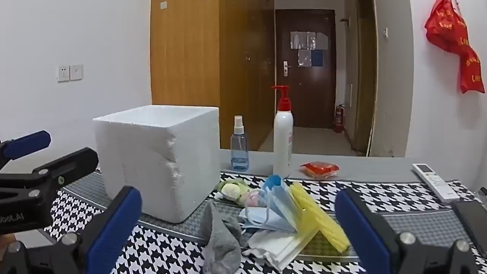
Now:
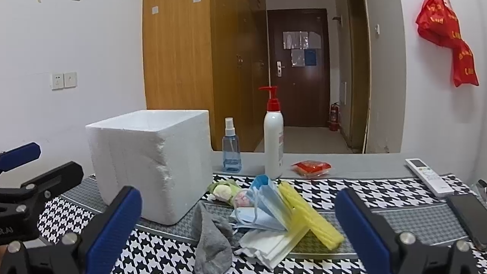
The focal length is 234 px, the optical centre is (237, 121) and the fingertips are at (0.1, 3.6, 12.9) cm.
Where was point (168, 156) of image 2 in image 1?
[178, 153]
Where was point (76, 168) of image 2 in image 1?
[92, 154]
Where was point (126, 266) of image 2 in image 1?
[131, 265]
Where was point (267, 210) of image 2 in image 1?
[277, 211]
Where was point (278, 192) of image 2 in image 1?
[289, 193]
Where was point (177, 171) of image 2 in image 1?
[187, 169]
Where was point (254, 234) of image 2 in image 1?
[264, 235]
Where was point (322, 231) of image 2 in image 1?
[332, 233]
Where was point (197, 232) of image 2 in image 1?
[206, 231]
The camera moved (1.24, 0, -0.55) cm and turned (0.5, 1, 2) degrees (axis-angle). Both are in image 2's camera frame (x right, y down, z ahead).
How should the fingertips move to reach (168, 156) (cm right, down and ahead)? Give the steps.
Same point in image 1: (178, 153)
Lens distortion: small
With the camera's turn undone = (178, 153) rotated by (-0.5, -1, -2) degrees = (175, 157)
Disparity in x = 175 - 168 = 7 px, too small to triangulate
Estimated depth ≈ 32.7 cm
Right of the camera ≈ -10.1 cm
Down from the camera ≈ 5.1 cm
Offset = (right, down, depth) - fingertips = (-10.1, 5.1, 32.7) - (0.1, 3.6, 12.9) = (-10.2, 1.5, 19.8) cm
If I closed now, would that point be between the fingertips? no
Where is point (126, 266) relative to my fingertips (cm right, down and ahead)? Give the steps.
Same point in image 1: (131, 265)
Lens distortion: too large to triangulate
Estimated depth ≈ 24.1 cm
Right of the camera ≈ -14.8 cm
Down from the camera ≈ 19.5 cm
Offset = (right, down, depth) - fingertips = (-14.8, 19.5, 24.1) - (0.1, 3.6, 12.9) = (-14.9, 15.9, 11.2) cm
If I closed now, would that point be between the fingertips? no
